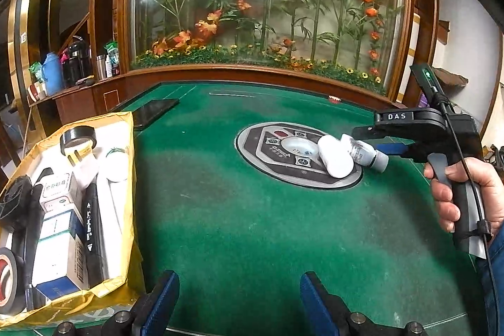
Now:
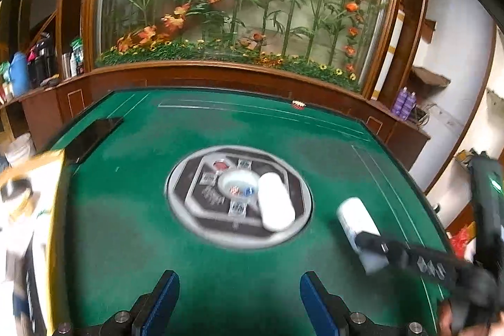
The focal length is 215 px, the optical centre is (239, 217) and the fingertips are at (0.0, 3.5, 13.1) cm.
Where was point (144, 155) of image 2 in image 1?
[207, 124]
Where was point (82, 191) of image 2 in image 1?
[149, 146]
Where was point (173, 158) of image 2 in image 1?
[236, 127]
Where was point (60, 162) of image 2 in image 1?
[130, 121]
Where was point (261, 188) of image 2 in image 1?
[323, 144]
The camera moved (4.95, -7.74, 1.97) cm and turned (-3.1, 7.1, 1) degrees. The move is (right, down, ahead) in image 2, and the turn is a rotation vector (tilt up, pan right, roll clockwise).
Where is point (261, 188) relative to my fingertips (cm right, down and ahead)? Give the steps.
In image 1: (323, 144)
Lens distortion: too large to triangulate
Depth ≈ 23.9 cm
Right of the camera = (x - centre x) * depth / focal length = (261 - 239) * 23.9 / 215 = 2.4 cm
Down from the camera = (y - centre y) * depth / focal length = (188 - 217) * 23.9 / 215 = -3.2 cm
Offset = (right, down, depth) - fingertips = (2.4, -3.2, 23.9) - (0.0, 3.5, 13.1) = (2.4, -6.7, 10.8) cm
Between the fingers? no
